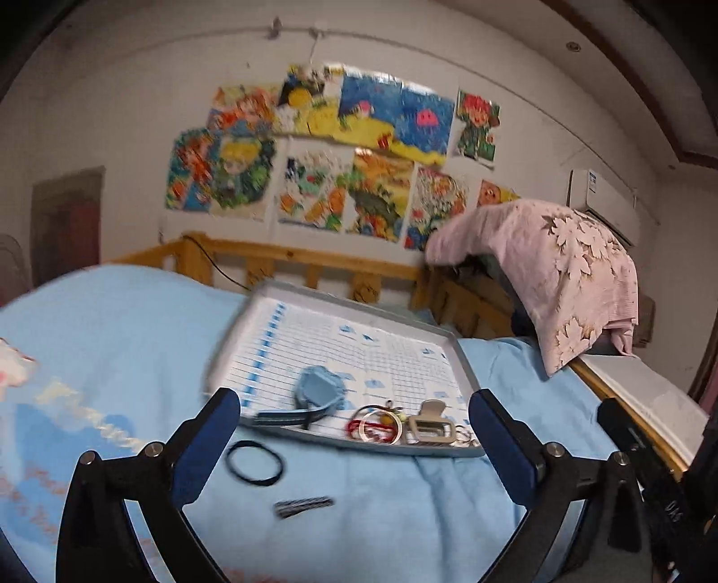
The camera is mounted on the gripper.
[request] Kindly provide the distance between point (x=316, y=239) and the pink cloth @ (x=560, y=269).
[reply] 90.0 cm
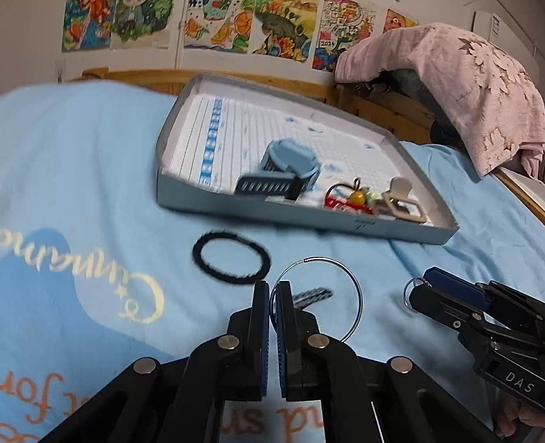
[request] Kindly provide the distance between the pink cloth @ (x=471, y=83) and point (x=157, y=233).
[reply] 65.7 cm
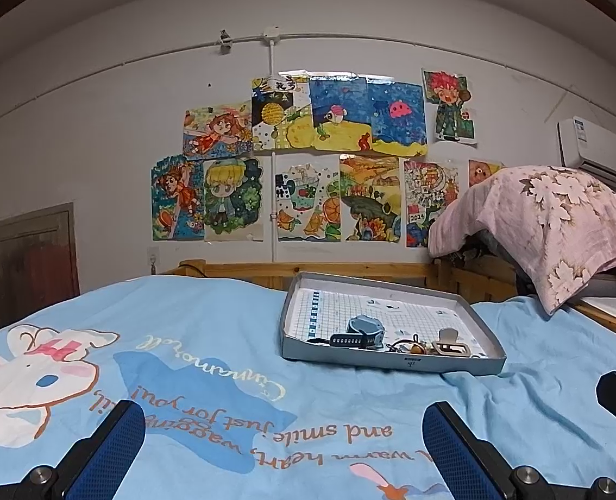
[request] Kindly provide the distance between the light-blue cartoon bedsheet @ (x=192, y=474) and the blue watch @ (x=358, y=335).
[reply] 28.0 cm
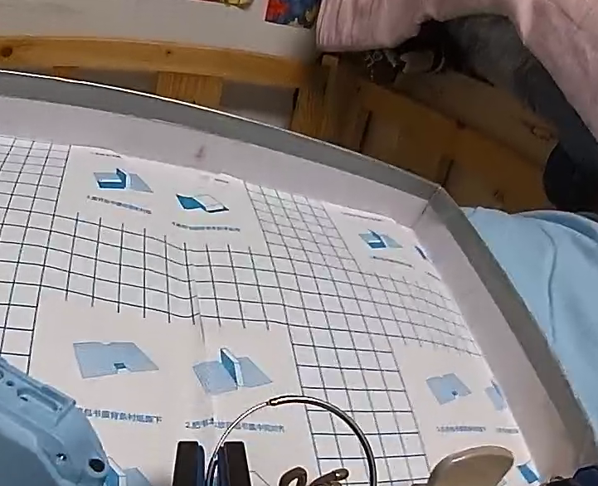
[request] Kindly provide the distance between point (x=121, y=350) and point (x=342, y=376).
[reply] 8.4 cm
